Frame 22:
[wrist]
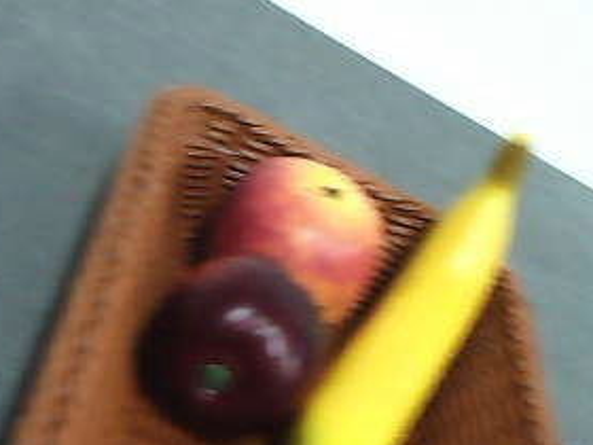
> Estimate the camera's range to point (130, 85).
20.7 inches
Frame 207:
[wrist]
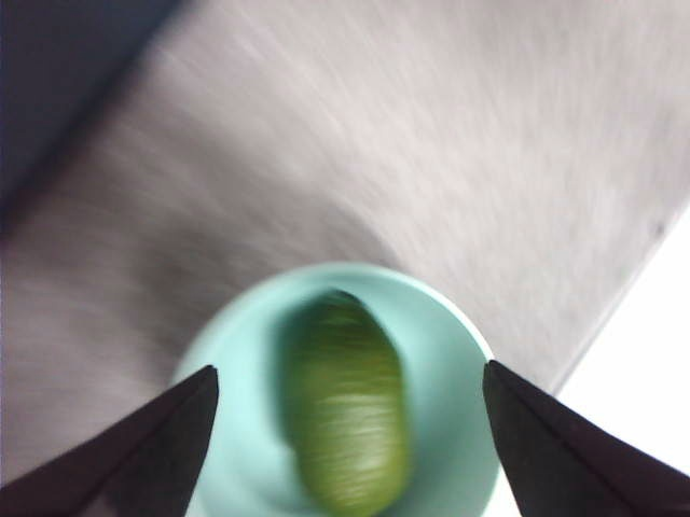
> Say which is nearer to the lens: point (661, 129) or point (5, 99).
point (5, 99)
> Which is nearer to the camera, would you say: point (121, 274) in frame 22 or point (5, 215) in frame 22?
point (121, 274) in frame 22
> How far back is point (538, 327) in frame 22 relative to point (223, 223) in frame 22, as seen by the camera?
7.1 inches
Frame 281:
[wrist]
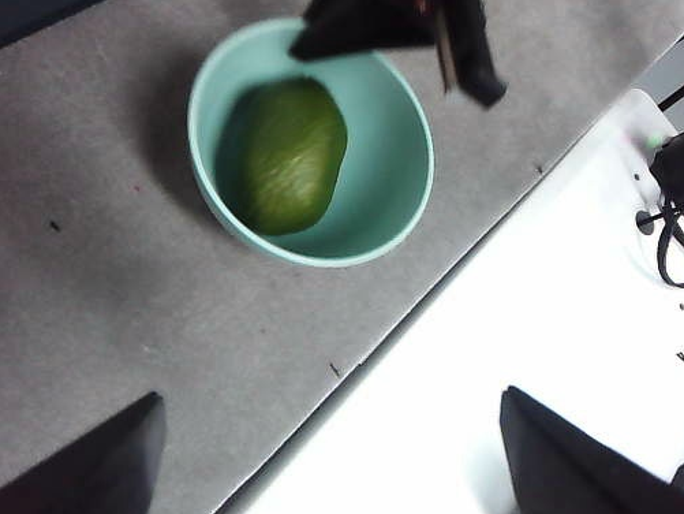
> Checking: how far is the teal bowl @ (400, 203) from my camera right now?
12.8 inches
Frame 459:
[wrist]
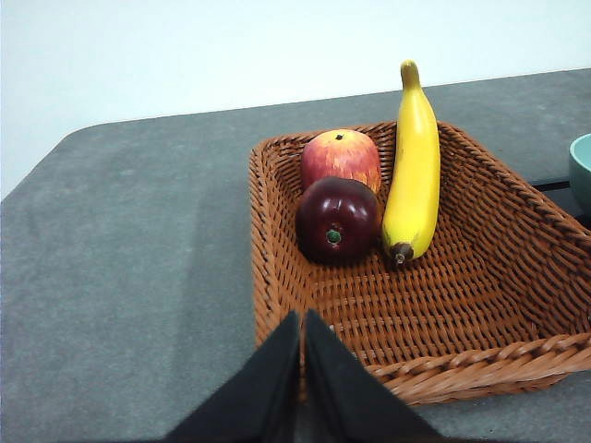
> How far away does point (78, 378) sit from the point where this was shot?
10.1 inches
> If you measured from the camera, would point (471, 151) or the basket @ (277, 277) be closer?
the basket @ (277, 277)
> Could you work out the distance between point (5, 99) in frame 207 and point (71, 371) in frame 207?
4.5 inches
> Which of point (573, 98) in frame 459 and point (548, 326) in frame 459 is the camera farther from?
point (573, 98) in frame 459
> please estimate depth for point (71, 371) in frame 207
8.1 inches
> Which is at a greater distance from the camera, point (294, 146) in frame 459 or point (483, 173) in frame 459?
point (294, 146) in frame 459
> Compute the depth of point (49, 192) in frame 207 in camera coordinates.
7.9 inches
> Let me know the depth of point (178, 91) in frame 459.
26.0 inches
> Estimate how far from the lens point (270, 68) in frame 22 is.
25.4 inches
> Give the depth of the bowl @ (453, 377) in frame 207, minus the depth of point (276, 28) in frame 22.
-19.8 inches
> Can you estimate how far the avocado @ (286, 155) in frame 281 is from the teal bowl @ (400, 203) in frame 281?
2.7 inches
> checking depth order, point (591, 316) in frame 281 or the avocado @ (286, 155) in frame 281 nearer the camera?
the avocado @ (286, 155) in frame 281
